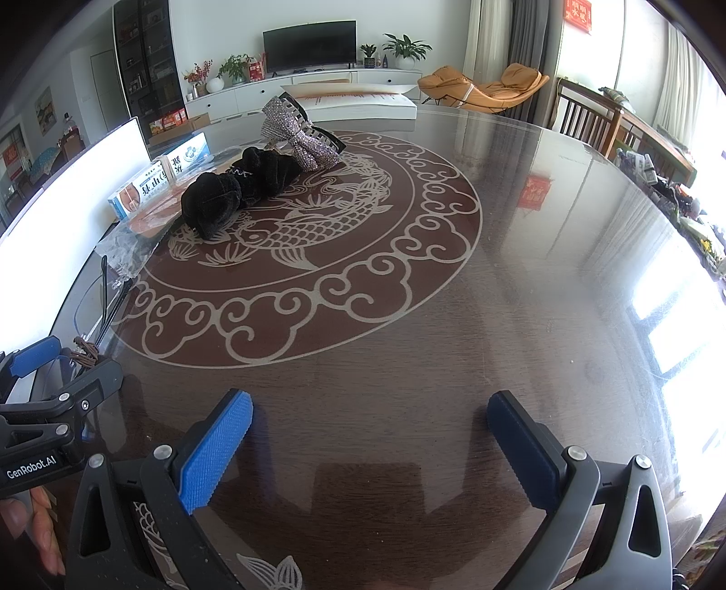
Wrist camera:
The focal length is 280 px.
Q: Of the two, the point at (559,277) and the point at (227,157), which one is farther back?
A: The point at (227,157)
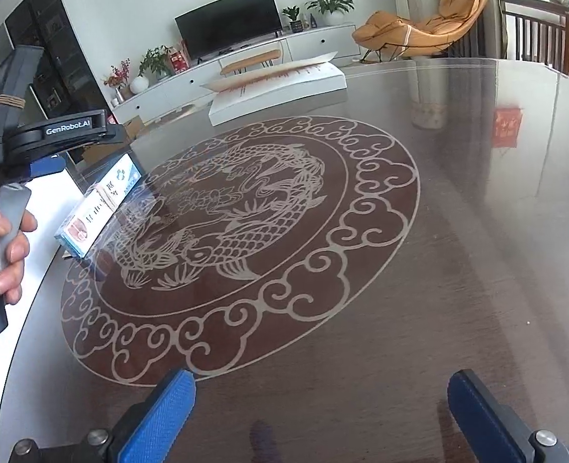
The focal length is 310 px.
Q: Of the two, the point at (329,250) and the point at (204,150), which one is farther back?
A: The point at (204,150)
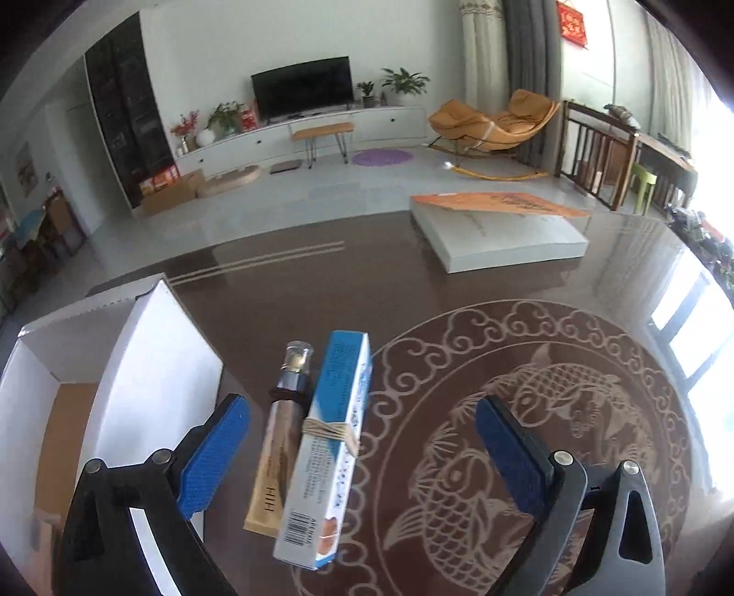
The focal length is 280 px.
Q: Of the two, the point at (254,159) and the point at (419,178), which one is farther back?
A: The point at (254,159)
